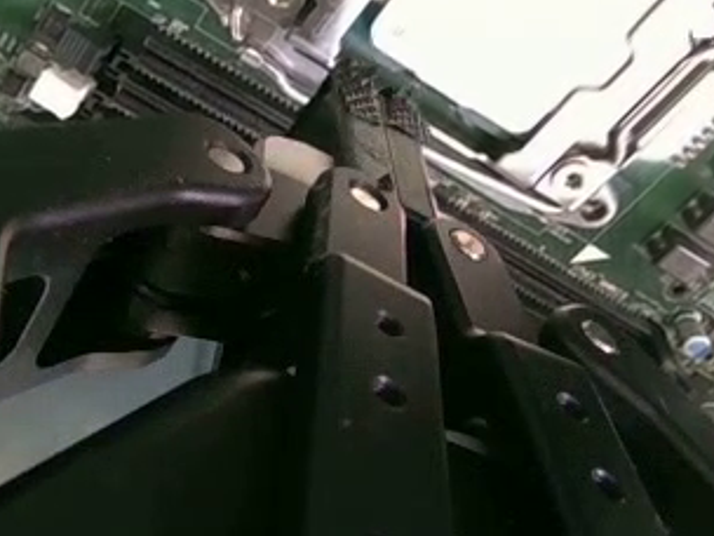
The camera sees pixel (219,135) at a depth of 4 in.
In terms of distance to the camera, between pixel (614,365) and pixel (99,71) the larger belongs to pixel (99,71).
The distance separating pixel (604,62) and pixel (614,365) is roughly 3 in.
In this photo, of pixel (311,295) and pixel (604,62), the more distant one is pixel (604,62).
